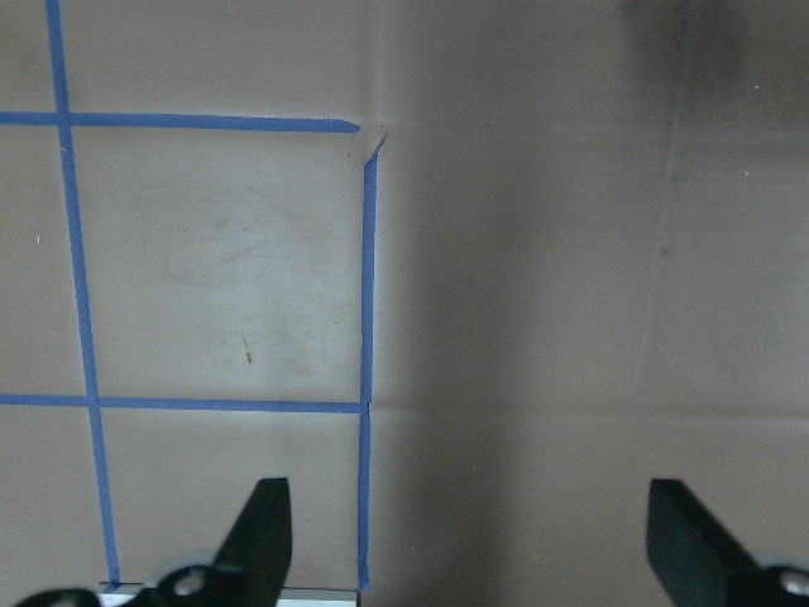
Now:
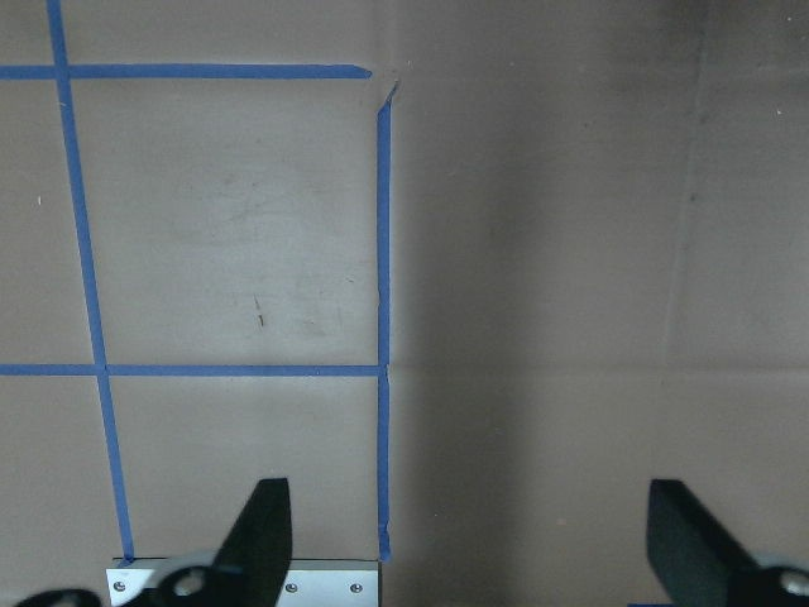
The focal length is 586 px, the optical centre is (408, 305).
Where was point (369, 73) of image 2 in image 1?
[357, 128]
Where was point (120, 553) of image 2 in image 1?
[106, 578]
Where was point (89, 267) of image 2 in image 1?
[84, 303]
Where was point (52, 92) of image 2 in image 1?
[54, 138]
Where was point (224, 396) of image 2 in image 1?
[211, 429]
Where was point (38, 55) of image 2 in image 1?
[41, 102]
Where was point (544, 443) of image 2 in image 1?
[519, 481]
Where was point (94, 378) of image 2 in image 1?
[85, 409]
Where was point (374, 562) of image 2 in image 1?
[353, 592]
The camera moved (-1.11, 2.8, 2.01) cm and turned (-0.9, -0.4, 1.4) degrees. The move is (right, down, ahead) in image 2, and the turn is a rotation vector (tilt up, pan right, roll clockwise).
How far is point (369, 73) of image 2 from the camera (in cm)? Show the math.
In image 1: (357, 128)
Lens distortion: small
Corrected for the turn = (357, 128) rotated by (0.9, 0.4, -1.4) degrees = (356, 119)
Parallax in y = 119 - 73 = 46 px
Pixels from centre = 119 - 305 = -186 px
Depth = (focal length * move down - pixels from centre * move ahead) / parallax = (586 * 2.8 - (-186) * 2.01) / 46 = (1640.8 - (-373.86)) / 46 = 2014.66 / 46 = 43.8 cm
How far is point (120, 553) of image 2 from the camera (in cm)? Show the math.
In image 1: (106, 578)
Lens distortion: small
Corrected for the turn = (106, 578) rotated by (0.9, 0.4, -1.4) degrees = (120, 573)
Parallax in y = 573 - 553 = 20 px
Pixels from centre = 573 - 305 = 268 px
Depth = (focal length * move down - pixels from centre * move ahead) / parallax = (586 * 2.8 - 268 * 2.01) / 20 = (1640.8 - 538.68) / 20 = 1102.12 / 20 = 55.1 cm
